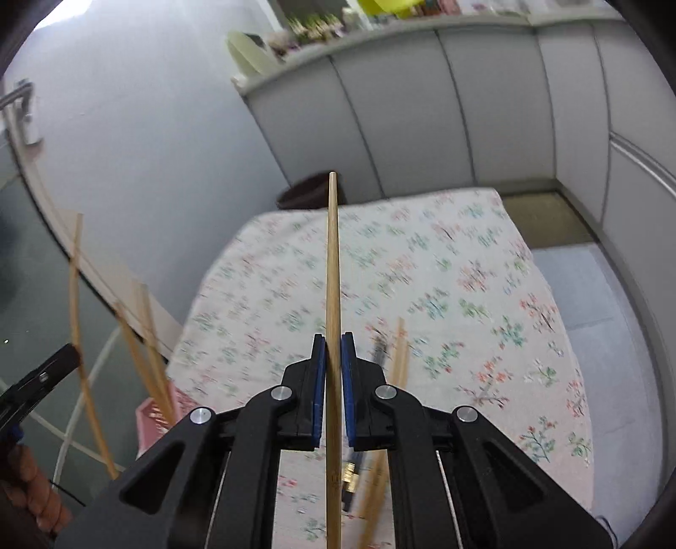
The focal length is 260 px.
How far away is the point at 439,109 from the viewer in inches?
29.11

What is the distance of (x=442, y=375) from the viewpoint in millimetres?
248

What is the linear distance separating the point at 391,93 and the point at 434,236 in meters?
0.692

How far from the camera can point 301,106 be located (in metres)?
0.856

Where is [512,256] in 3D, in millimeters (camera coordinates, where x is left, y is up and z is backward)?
(-260, 35, -312)

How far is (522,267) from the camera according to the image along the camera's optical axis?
0.292 meters

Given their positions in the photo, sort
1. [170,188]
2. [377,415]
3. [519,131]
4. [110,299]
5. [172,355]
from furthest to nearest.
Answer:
[519,131]
[170,188]
[172,355]
[110,299]
[377,415]

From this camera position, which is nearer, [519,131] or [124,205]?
[124,205]

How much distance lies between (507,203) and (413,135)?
477mm

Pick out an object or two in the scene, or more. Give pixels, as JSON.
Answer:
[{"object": "brass band", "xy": [350, 473]}, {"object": "pink slotted basket", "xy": [156, 416]}]

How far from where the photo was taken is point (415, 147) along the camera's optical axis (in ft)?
2.884

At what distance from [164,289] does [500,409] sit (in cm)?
71.3

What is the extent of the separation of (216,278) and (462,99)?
3.214ft

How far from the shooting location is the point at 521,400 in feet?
0.605

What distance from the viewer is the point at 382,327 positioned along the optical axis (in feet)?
1.071

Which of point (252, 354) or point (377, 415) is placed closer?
point (377, 415)

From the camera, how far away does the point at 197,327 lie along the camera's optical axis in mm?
449

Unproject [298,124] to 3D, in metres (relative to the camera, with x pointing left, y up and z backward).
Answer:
(0.142, 0.631, -0.918)
